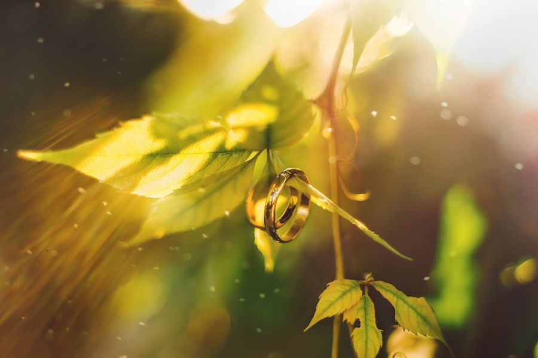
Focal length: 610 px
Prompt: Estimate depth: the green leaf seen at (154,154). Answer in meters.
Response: The green leaf seen at (154,154) sits about 0.170 meters away.

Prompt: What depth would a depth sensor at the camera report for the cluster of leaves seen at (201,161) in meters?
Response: Estimated at 0.176 meters.

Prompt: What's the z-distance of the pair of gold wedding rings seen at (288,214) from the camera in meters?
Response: That's 0.192 meters.

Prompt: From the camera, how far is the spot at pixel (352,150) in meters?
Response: 0.207 meters.

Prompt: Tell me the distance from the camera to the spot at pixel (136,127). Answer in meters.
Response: That's 0.172 meters.

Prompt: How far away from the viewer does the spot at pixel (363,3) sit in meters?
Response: It's 0.181 meters away.

